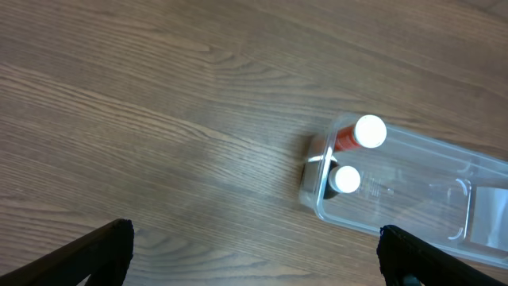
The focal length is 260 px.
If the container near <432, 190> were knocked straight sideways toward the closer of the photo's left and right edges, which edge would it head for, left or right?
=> right
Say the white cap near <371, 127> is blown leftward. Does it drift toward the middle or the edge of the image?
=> the middle
